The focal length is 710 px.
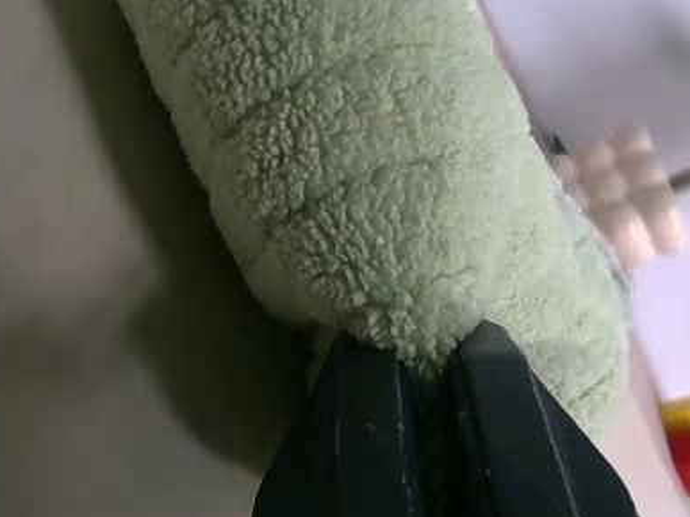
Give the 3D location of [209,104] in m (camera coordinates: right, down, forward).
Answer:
(-0.016, -0.019, 0.086)

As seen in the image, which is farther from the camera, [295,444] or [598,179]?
[598,179]

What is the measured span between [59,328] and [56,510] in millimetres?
20

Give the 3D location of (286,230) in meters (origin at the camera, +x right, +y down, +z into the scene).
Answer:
(-0.007, -0.003, 0.080)

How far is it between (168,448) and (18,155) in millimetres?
39

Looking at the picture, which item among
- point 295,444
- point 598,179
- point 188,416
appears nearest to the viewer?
point 295,444

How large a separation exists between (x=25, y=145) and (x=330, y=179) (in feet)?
0.12

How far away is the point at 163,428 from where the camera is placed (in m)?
0.08

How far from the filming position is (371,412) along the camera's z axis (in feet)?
0.22

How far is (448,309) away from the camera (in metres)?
0.08

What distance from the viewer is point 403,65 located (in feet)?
0.27

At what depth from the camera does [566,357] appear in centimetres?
9.5

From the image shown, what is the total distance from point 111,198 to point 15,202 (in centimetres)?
1.3

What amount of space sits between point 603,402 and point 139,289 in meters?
0.07

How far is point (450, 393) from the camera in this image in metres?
0.07

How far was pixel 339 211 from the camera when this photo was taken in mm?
78

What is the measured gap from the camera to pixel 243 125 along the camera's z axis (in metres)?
0.08

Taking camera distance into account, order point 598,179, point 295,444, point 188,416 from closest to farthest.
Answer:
point 295,444 → point 188,416 → point 598,179

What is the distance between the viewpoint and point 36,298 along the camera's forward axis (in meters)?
0.08

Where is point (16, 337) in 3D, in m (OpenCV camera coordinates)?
(-0.035, 0.009, 0.076)

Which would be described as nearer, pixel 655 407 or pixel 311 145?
pixel 311 145

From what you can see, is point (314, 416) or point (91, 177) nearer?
point (314, 416)

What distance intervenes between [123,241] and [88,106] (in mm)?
20
